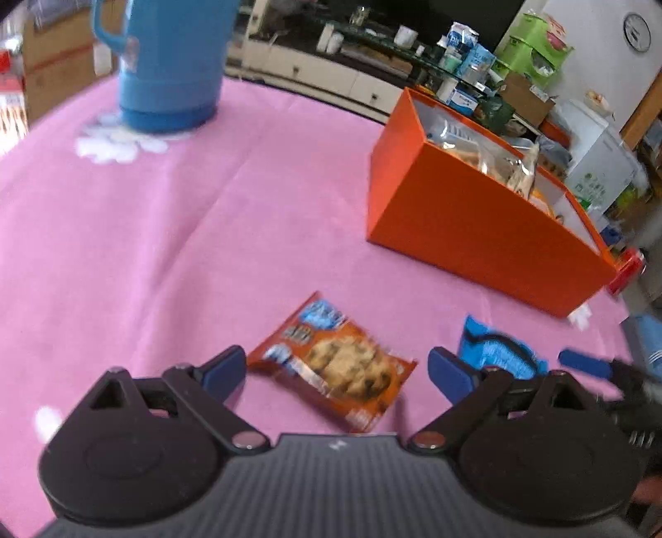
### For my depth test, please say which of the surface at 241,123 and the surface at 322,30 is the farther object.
the surface at 322,30

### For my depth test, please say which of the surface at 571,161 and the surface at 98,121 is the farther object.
the surface at 571,161

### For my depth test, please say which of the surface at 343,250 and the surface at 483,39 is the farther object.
the surface at 483,39

